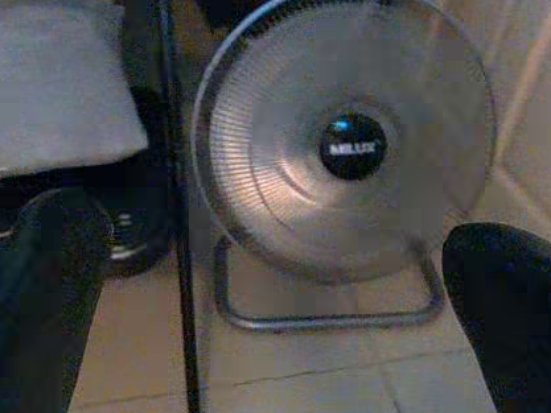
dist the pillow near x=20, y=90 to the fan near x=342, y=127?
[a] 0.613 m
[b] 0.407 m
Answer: [b] 0.407 m
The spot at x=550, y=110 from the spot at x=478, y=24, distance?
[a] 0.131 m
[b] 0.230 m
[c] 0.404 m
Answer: [b] 0.230 m
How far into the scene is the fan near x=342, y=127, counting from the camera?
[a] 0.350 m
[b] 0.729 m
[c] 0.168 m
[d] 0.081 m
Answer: [b] 0.729 m
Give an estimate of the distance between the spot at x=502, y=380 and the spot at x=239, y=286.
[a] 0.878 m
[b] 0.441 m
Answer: [a] 0.878 m
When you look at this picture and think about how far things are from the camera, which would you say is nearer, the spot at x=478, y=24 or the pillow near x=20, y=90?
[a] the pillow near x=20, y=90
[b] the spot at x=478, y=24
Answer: [a] the pillow near x=20, y=90
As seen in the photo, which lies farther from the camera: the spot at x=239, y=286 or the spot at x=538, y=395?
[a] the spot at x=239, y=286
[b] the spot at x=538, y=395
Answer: [a] the spot at x=239, y=286
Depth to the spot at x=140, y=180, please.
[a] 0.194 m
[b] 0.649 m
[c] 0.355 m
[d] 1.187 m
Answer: [b] 0.649 m
